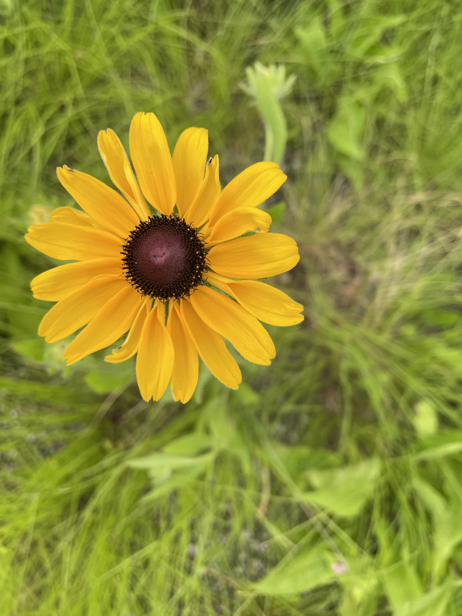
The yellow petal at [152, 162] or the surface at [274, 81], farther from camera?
surface at [274, 81]
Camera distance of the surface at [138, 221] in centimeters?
14.2
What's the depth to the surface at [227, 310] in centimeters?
13.5
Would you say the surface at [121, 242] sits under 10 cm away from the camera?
no
